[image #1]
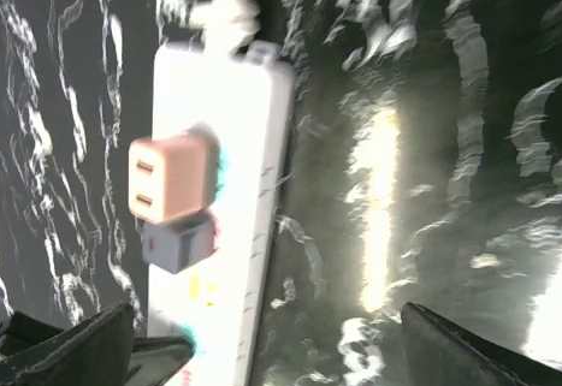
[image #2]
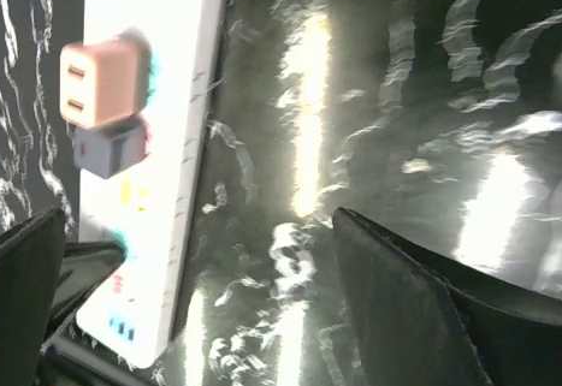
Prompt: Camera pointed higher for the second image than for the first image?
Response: no

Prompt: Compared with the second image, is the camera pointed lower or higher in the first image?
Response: higher

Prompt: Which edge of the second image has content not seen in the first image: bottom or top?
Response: bottom

